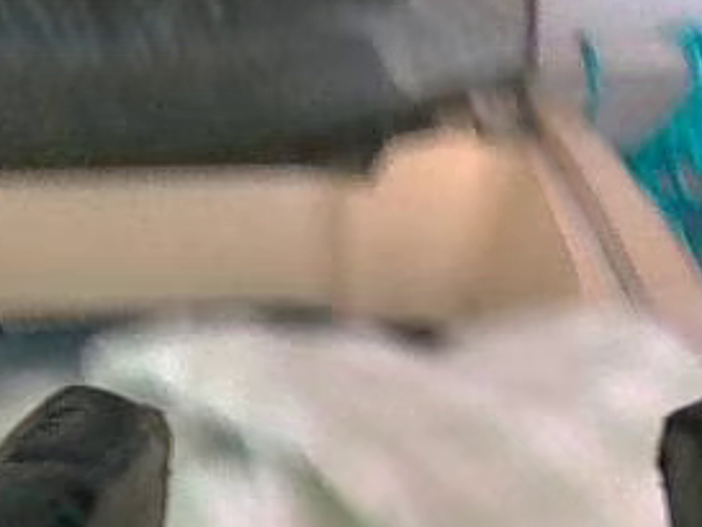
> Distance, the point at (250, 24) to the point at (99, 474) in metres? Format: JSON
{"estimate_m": 0.409}
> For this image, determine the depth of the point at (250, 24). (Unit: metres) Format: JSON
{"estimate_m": 0.467}
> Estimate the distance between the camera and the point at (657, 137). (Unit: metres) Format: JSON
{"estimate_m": 0.539}
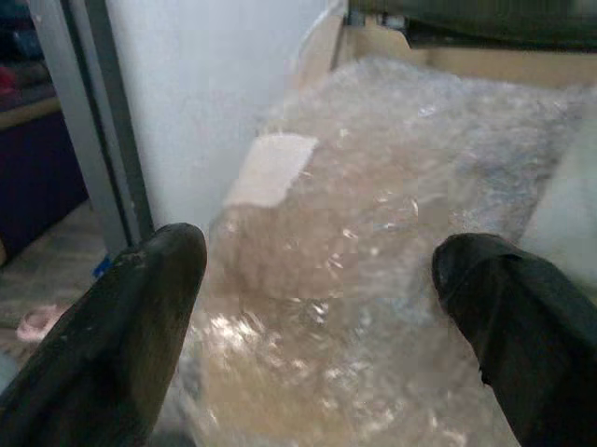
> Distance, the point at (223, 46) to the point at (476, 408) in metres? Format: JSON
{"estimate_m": 0.552}
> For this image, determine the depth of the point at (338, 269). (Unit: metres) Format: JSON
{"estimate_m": 0.107}
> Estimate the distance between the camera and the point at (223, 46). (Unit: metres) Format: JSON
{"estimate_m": 0.530}
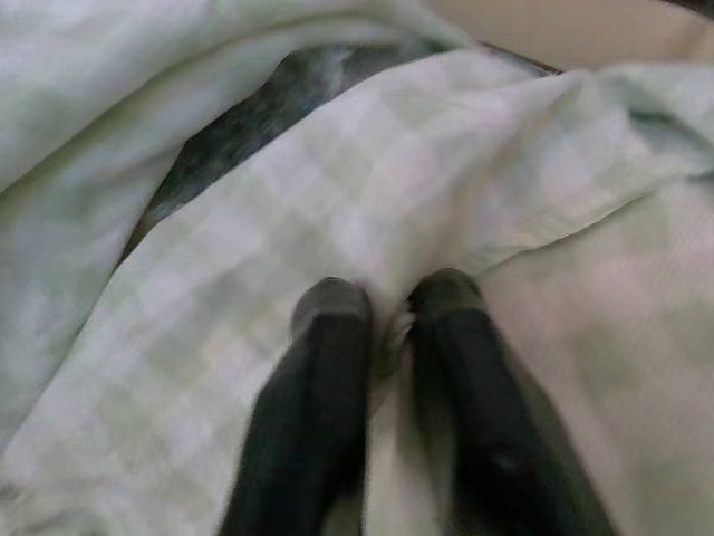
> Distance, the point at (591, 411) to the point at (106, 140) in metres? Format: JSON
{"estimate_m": 0.124}
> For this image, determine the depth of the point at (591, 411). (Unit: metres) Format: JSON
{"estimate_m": 0.087}
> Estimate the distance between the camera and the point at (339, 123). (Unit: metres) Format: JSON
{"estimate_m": 0.103}
